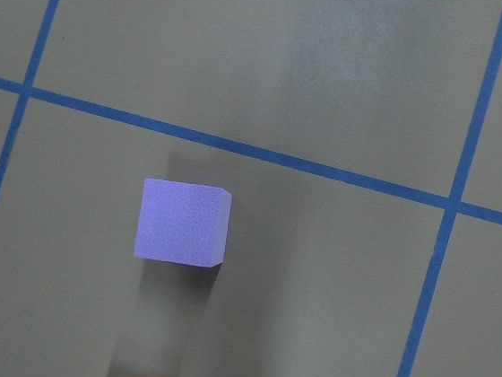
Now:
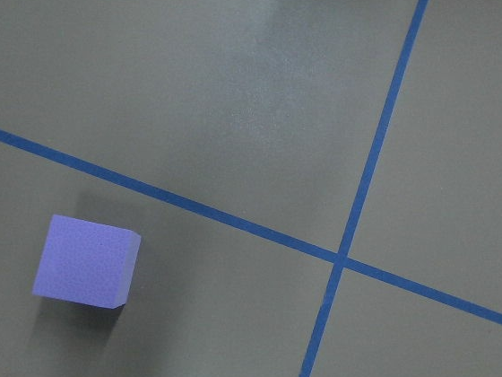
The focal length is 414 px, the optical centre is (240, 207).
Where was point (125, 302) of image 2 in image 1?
[222, 260]
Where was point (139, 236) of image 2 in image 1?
[230, 194]
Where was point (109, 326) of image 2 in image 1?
[209, 284]
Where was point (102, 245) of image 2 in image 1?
[195, 205]
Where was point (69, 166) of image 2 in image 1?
[156, 130]
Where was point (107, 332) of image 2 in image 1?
[207, 291]
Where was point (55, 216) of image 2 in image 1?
[147, 180]
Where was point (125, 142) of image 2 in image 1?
[208, 99]
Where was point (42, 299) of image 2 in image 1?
[144, 261]
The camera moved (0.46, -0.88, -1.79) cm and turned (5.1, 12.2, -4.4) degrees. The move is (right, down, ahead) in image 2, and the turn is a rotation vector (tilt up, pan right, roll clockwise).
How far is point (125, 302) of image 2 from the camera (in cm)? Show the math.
In image 1: (222, 260)
Lens distortion: small
Corrected for the turn = (222, 260) rotated by (-5.1, -12.2, 4.4) degrees = (125, 295)
Parallax in y = 295 − 302 = -7 px, too small to triangulate
Depth ≈ 36.4 cm
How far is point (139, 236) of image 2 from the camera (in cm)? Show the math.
In image 1: (230, 194)
Lens distortion: small
Corrected for the turn = (230, 194) rotated by (-5.1, -12.2, 4.4) degrees = (140, 227)
Parallax in y = 227 − 236 = -9 px, too small to triangulate
Depth ≈ 36.6 cm
